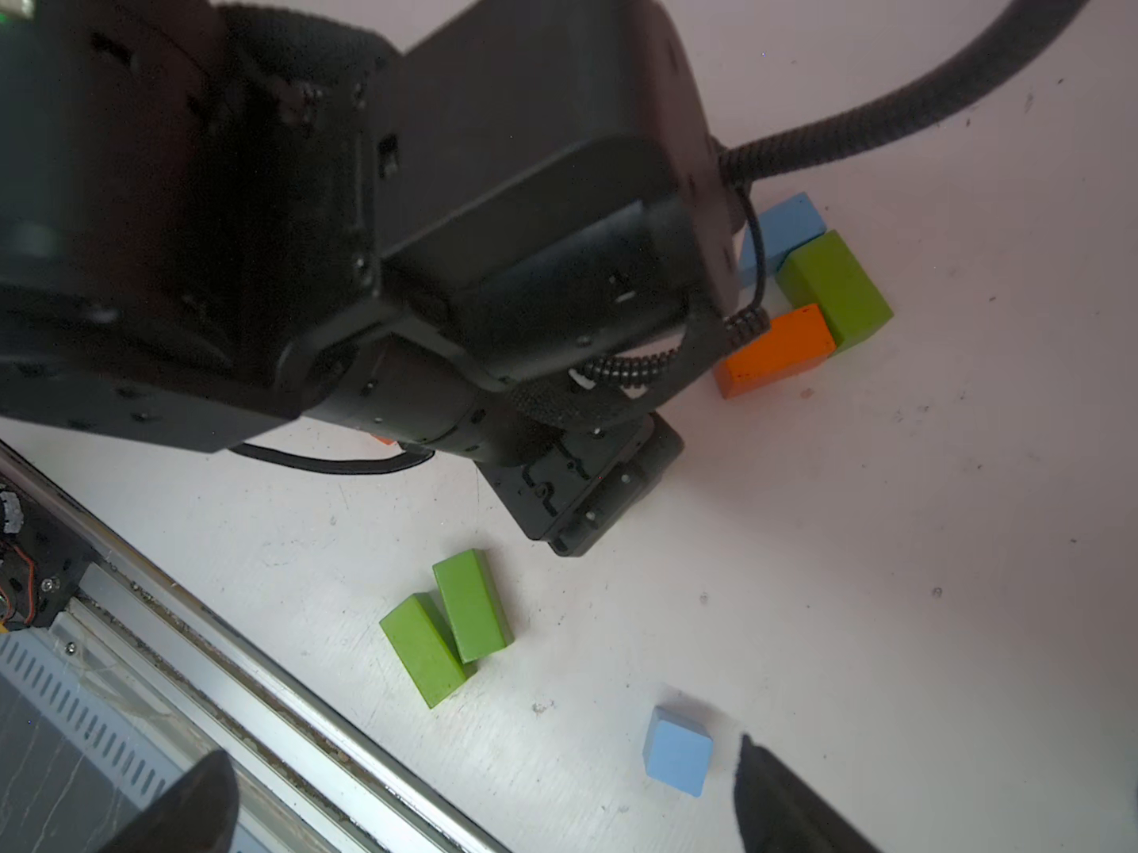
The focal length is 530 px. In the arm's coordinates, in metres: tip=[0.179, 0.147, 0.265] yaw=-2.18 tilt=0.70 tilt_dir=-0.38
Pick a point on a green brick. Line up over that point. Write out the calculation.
Green brick: pixel (820, 275)
Spot straight below the gripper: (573, 651)
Gap right in the image ≈ 0.158 m
Gap up in the image ≈ 0.211 m
Image right, in the arm's axes = (cos(yaw), sin(yaw)) = (cos(-2.18), sin(-2.18)) = (-0.572, -0.820)
Image up, in the arm's axes = (-sin(yaw), cos(yaw)) = (0.820, -0.572)
Move = gap right · image right + gap up · image up = 0.158 · (-0.572, -0.820) + 0.211 · (0.820, -0.572) = (0.083, -0.250) m
New position = tip + move = (0.179, 0.147) + (0.083, -0.250) = (0.262, -0.103) m
Length of the move = √(0.083² + (-0.250)²) = 0.263 m
Already lined up (within 0.02 m)? 0.263 ≥ 0.02, so no
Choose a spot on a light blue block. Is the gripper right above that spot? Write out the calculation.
Light blue block: pixel (677, 747)
Spot straight below the gripper: (573, 651)
Gap right in the image ≈ 0.059 m
Gap up in the image ≈ -0.046 m
Image right, in the arm's axes = (cos(yaw), sin(yaw)) = (cos(-2.18), sin(-2.18)) = (-0.572, -0.820)
Image up, in the arm's axes = (-sin(yaw), cos(yaw)) = (0.820, -0.572)
Move = gap right · image right + gap up · image up = 0.059 · (-0.572, -0.820) + (-0.046) · (0.820, -0.572) = (-0.071, -0.022) m
New position = tip + move = (0.179, 0.147) + (-0.071, -0.022) = (0.108, 0.125) m
Length of the move = √((-0.071)² + (-0.022)²) = 0.074 m
Lined up (within 0.02 m)? 0.074 ≥ 0.02, so no
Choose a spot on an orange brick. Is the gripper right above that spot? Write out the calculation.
Orange brick: pixel (794, 348)
Spot straight below the gripper: (573, 651)
Gap right in the image ≈ 0.138 m
Gap up in the image ≈ 0.169 m
Image right, in the arm's axes = (cos(yaw), sin(yaw)) = (cos(-2.18), sin(-2.18)) = (-0.572, -0.820)
Image up, in the arm's axes = (-sin(yaw), cos(yaw)) = (0.820, -0.572)
Move = gap right · image right + gap up · image up = 0.138 · (-0.572, -0.820) + 0.169 · (0.820, -0.572) = (0.060, -0.210) m
New position = tip + move = (0.179, 0.147) + (0.060, -0.210) = (0.239, -0.063) m
Length of the move = √(0.060² + (-0.210)²) = 0.218 m
Lined up (within 0.02 m)? 0.218 ≥ 0.02, so no
